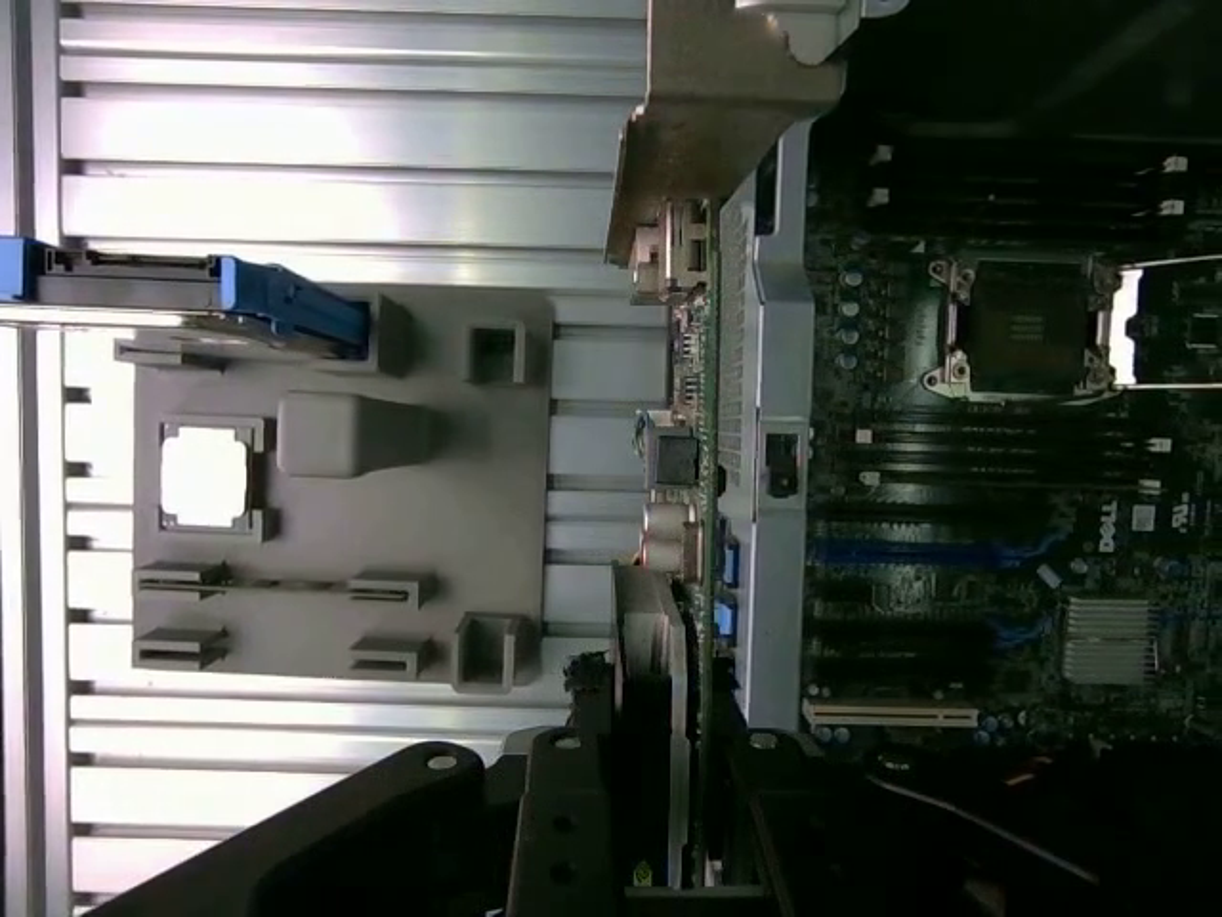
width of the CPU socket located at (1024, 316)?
3.3 in.
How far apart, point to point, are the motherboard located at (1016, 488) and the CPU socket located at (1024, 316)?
3.4 in.
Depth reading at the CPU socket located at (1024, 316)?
14.8 in.
